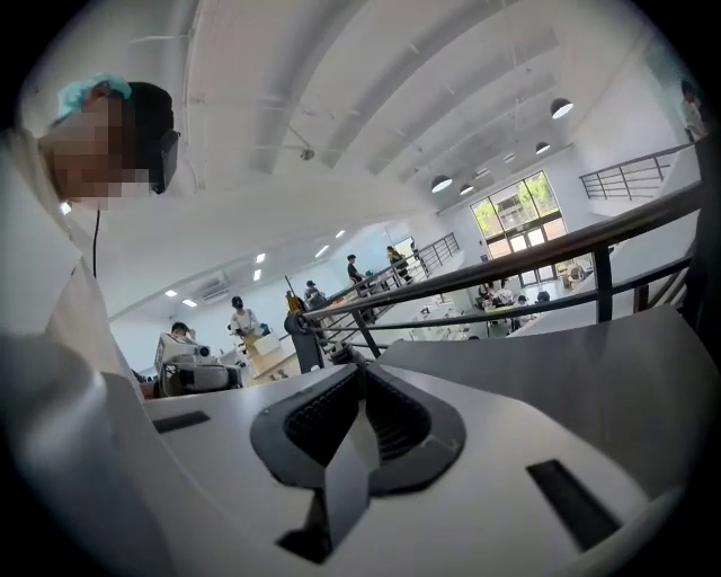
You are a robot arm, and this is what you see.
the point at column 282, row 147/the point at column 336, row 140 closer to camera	the point at column 282, row 147
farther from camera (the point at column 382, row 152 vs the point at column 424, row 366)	the point at column 382, row 152
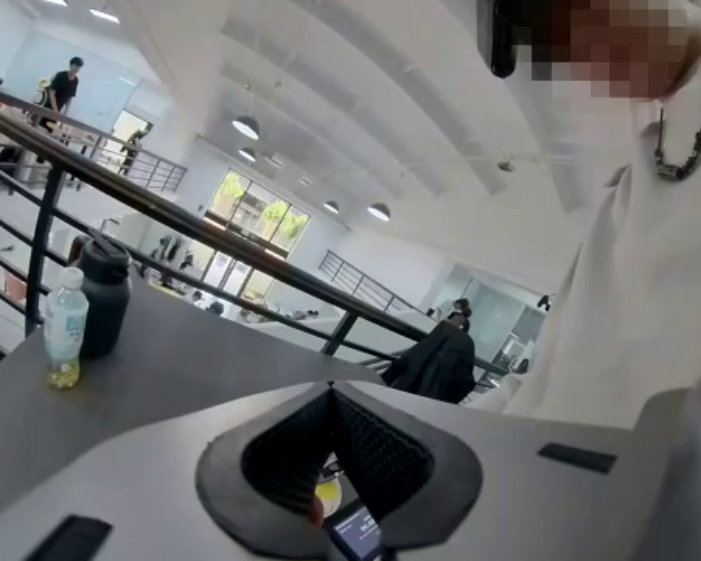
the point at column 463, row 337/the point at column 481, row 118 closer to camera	the point at column 463, row 337
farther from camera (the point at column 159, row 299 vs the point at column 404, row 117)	the point at column 404, row 117
